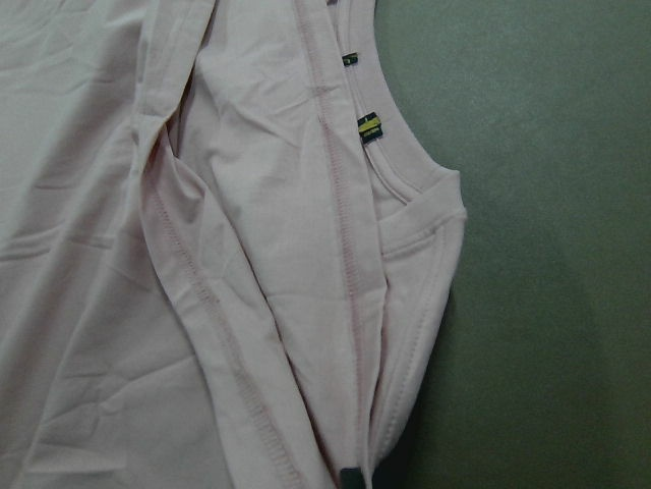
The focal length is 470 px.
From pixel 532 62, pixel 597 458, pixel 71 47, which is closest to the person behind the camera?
pixel 597 458

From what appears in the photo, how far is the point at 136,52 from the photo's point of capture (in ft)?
1.01

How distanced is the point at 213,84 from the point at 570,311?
22.4 centimetres

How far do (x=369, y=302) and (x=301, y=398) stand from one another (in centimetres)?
5.1

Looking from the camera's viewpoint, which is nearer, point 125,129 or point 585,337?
point 585,337

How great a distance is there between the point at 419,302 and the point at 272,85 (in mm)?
147

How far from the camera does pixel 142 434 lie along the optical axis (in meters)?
0.23

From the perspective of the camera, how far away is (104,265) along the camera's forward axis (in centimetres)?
26.4

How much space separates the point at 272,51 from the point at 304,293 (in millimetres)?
150

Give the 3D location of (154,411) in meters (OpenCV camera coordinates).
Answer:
(-0.085, 0.083, 0.232)

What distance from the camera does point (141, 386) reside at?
0.775ft

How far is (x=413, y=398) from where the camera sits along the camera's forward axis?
0.19 metres

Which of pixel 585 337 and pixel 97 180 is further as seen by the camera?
pixel 97 180

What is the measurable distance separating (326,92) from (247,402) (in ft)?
0.54

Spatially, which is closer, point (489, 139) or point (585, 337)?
point (585, 337)

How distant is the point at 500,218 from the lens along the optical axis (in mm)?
223

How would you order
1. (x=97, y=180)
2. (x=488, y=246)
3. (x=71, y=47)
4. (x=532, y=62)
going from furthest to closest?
(x=71, y=47), (x=97, y=180), (x=532, y=62), (x=488, y=246)

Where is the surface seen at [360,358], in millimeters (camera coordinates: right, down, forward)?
(14, 48, 198)

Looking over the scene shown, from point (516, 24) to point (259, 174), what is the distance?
160mm

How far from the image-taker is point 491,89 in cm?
24.5

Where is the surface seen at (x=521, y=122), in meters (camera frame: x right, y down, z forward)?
(0.098, -0.060, 0.236)

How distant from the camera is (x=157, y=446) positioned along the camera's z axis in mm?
226

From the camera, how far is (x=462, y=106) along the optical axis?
246mm
